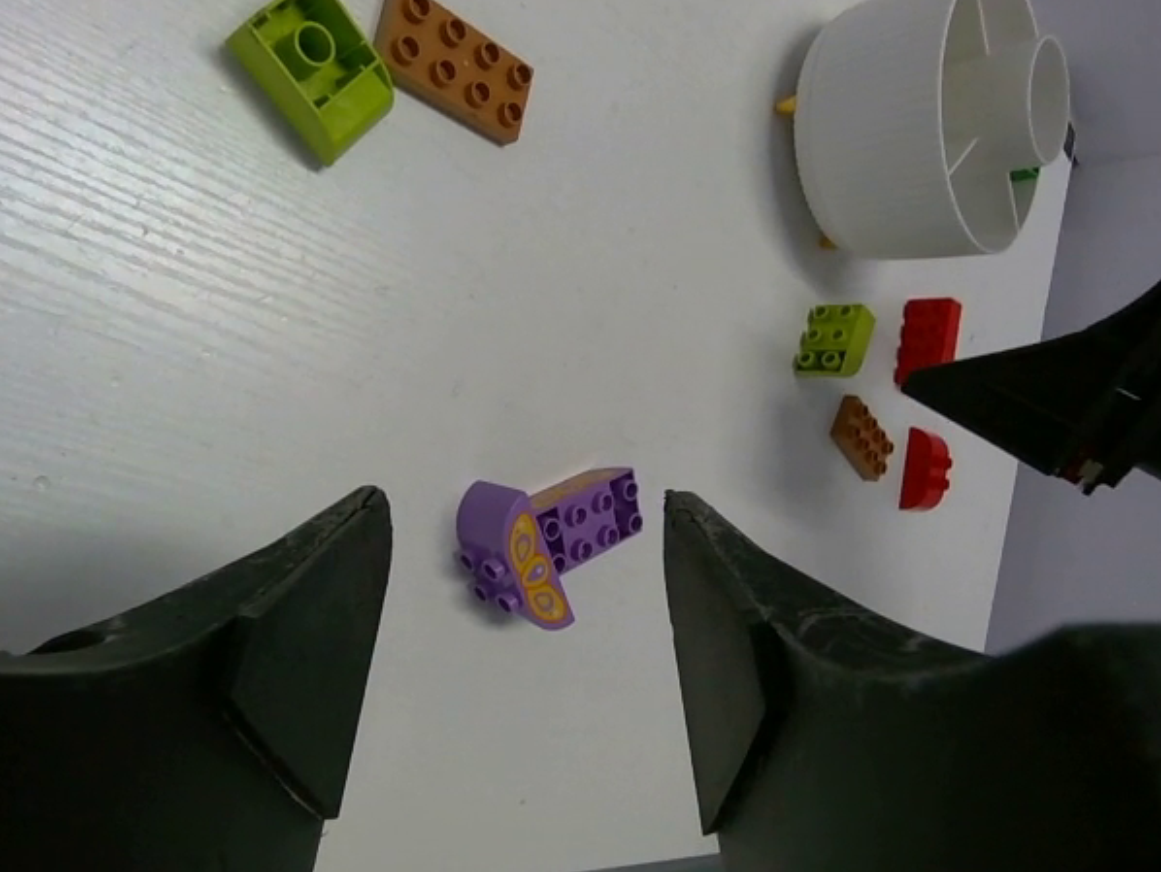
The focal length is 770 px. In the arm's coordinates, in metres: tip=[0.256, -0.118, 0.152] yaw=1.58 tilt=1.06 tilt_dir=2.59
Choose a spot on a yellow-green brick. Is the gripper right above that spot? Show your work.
Yellow-green brick: at (311, 65)
Where the gripper would land: (246, 454)
Gap right in the image ≈ 0.011 m
Gap up in the image ≈ 0.122 m
Image right, in the arm's axes = (cos(yaw), sin(yaw)) = (cos(1.58), sin(1.58)) = (-0.009, 1.000)
Image up, in the arm's axes = (-sin(yaw), cos(yaw)) = (-1.000, -0.009)
Move = gap right × image right + gap up × image up = 0.011 × (-0.009, 1.000) + 0.122 × (-1.000, -0.009) = (-0.122, 0.010) m
New position = tip + move = (0.256, -0.118) + (-0.122, 0.010) = (0.134, -0.108) m
Length of the move = √((-0.122)² + 0.010²) = 0.122 m
Lined up (within 0.02 m)? 0.122 ≥ 0.02, so no
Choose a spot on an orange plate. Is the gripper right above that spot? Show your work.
Orange plate: at (455, 61)
Where the gripper would land: (246, 454)
Gap right in the image ≈ 0.071 m
Gap up in the image ≈ 0.142 m
Image right, in the arm's axes = (cos(yaw), sin(yaw)) = (cos(1.58), sin(1.58)) = (-0.009, 1.000)
Image up, in the arm's axes = (-sin(yaw), cos(yaw)) = (-1.000, -0.009)
Move = gap right × image right + gap up × image up = 0.071 × (-0.009, 1.000) + 0.142 × (-1.000, -0.009) = (-0.143, 0.070) m
New position = tip + move = (0.256, -0.118) + (-0.143, 0.070) = (0.113, -0.048) m
Length of the move = √((-0.143)² + 0.070²) = 0.159 m
Lined up (within 0.02 m)? 0.159 ≥ 0.02, so no
